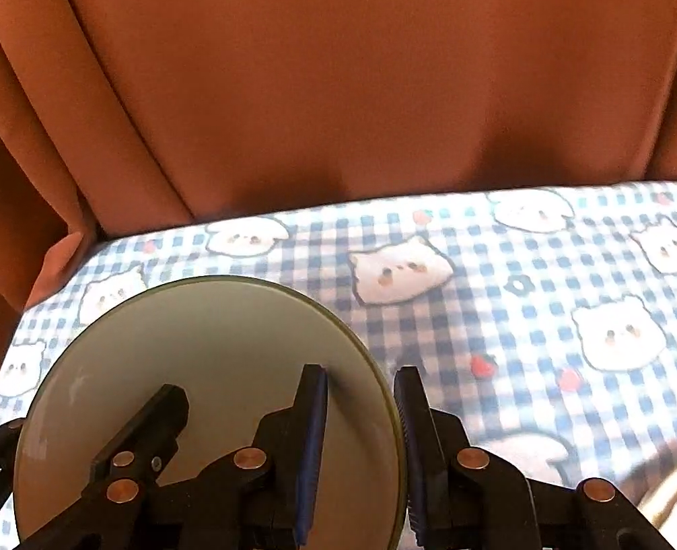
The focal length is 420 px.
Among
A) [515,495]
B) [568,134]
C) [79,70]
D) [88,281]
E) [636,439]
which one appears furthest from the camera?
[88,281]

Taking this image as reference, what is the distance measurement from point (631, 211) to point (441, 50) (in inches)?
12.41

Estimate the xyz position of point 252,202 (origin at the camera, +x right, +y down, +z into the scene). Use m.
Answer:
(-0.106, -0.089, 0.495)

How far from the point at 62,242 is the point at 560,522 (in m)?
0.554

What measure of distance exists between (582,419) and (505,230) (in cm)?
22.7

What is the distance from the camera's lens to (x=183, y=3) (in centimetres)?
29.2

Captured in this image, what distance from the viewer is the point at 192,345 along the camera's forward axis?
135 millimetres

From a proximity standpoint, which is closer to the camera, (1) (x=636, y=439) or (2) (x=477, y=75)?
(1) (x=636, y=439)

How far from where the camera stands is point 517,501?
63 mm

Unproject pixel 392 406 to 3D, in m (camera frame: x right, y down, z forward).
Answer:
(0.013, 0.031, 0.094)

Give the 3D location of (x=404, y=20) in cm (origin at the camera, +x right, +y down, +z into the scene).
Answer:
(5.7, -22.8, 31.8)

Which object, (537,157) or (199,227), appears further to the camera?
(199,227)

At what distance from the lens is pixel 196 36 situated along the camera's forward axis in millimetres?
320

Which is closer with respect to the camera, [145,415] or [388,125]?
[145,415]

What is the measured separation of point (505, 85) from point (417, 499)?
1.339 feet

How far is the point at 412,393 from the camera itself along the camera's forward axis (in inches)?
3.90

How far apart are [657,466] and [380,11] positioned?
17.99 inches

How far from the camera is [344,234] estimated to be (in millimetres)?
462

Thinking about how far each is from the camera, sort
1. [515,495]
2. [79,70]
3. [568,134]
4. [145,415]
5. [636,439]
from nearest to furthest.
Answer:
[515,495]
[145,415]
[636,439]
[79,70]
[568,134]

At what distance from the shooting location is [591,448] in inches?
10.44

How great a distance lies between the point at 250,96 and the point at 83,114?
0.180 meters

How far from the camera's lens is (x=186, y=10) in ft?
0.977

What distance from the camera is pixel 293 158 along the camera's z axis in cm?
44.5
